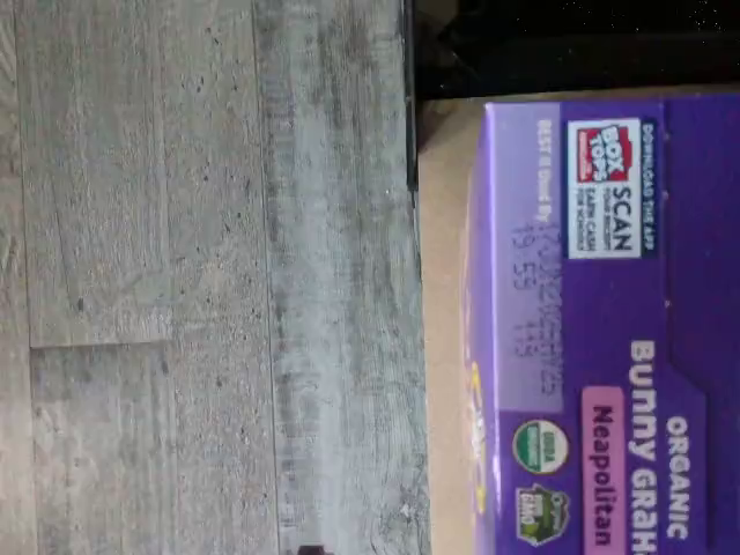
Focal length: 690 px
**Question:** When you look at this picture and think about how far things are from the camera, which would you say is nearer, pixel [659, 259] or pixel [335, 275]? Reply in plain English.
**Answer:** Measured from the camera, the closer of pixel [659, 259] and pixel [335, 275] is pixel [659, 259].

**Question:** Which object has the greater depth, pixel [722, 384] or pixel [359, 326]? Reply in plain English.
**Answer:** Between pixel [722, 384] and pixel [359, 326], the one lying at greater depth is pixel [359, 326].

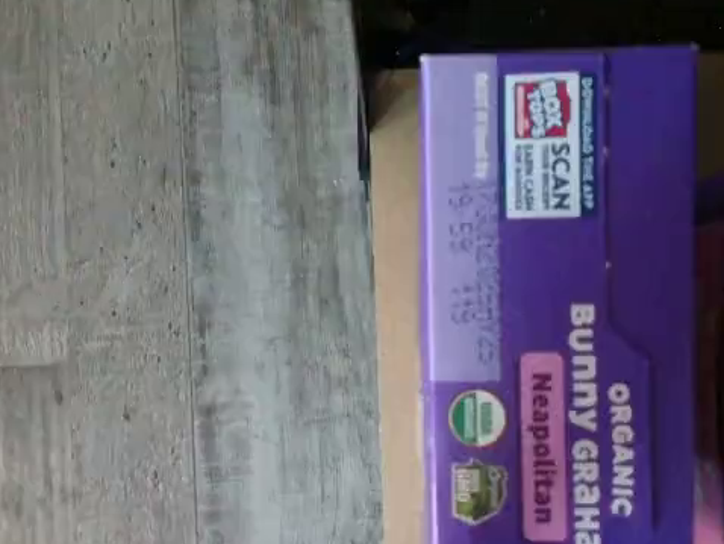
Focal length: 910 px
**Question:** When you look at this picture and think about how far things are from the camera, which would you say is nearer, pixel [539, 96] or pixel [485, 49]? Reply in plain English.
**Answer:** Measured from the camera, the closer of pixel [539, 96] and pixel [485, 49] is pixel [539, 96].

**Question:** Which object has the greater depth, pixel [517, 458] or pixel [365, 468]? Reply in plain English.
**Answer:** Between pixel [517, 458] and pixel [365, 468], the one lying at greater depth is pixel [365, 468].

